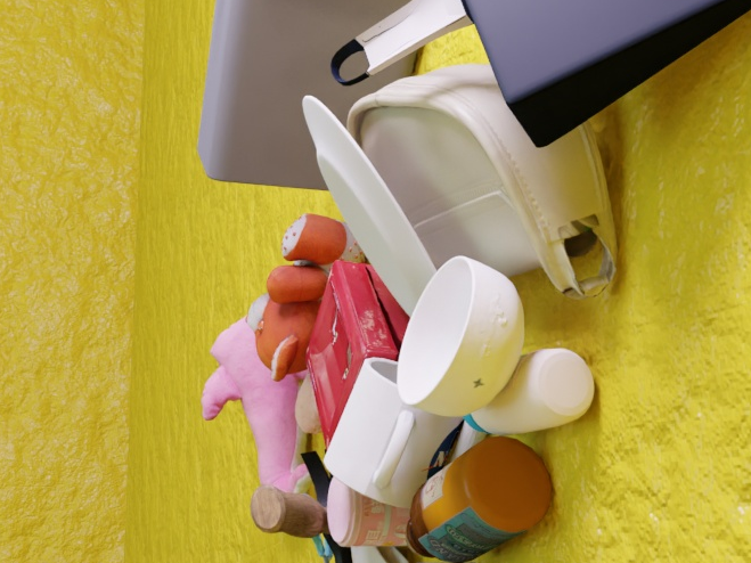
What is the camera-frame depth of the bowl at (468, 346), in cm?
68.5
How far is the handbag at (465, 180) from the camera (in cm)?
74.2
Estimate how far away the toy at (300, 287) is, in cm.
107.6
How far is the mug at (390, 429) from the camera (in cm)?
82.4
